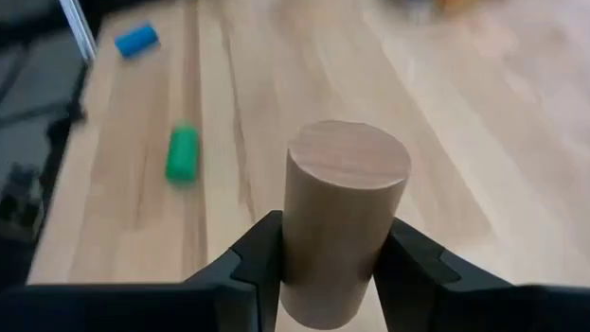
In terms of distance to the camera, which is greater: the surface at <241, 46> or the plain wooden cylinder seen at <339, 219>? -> the surface at <241, 46>
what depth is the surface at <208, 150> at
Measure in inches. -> 13.7 in
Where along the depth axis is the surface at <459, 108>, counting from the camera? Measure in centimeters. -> 30.8 cm
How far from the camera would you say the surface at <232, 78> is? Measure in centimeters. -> 40.9 cm
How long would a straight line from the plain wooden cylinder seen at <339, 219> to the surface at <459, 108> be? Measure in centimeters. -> 29.3 cm
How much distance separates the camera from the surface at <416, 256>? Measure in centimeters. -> 7.1 cm
